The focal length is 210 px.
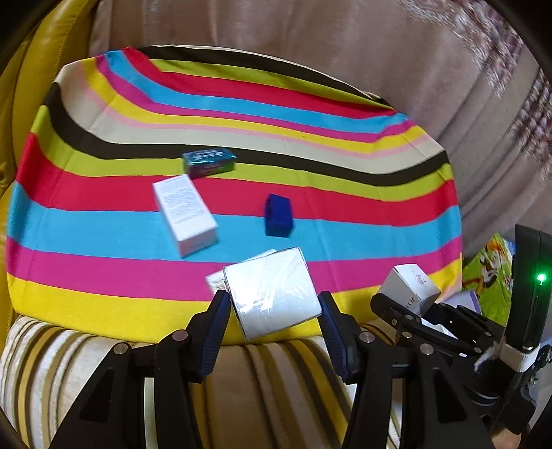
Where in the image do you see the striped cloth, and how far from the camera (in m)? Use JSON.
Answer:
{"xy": [104, 263], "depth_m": 0.173}

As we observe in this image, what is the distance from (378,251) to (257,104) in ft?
1.487

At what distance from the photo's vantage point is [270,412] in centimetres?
10.2

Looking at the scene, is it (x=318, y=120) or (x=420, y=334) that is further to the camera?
(x=318, y=120)

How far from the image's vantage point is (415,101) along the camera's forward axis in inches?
17.59

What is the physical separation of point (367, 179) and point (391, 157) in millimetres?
137

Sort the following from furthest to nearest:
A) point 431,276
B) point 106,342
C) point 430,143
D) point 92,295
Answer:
point 430,143 > point 431,276 > point 92,295 > point 106,342

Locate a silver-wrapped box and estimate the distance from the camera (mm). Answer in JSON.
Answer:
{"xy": [273, 294], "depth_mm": 102}

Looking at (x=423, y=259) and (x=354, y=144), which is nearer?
(x=423, y=259)

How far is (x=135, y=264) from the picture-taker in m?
0.185

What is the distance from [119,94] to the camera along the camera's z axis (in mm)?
276

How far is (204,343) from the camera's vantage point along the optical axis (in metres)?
0.073

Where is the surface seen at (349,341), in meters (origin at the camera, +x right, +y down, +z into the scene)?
(0.031, 0.040, 0.073)

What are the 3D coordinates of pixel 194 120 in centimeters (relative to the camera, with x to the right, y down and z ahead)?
(-16.0, -24.7, 37.2)

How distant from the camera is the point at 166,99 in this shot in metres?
0.377

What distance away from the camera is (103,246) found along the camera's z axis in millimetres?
182

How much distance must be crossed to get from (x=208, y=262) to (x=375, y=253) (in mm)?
236

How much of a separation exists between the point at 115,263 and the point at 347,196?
0.361 meters

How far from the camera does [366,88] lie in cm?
51.3
